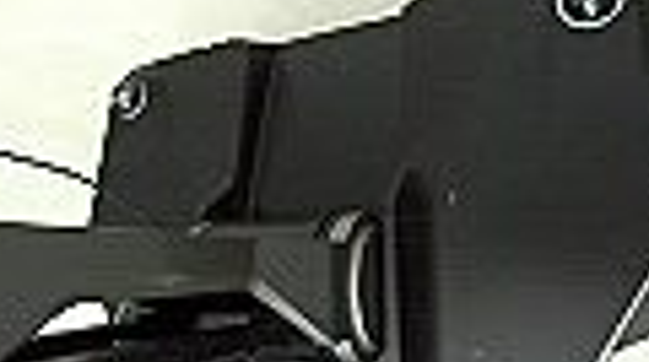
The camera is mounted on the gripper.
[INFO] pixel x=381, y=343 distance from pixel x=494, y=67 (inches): 10.2
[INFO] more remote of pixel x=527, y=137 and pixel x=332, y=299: pixel x=527, y=137
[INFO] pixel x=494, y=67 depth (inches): 16.9
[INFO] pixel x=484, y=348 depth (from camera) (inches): 14.7
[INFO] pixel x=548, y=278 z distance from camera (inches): 14.5
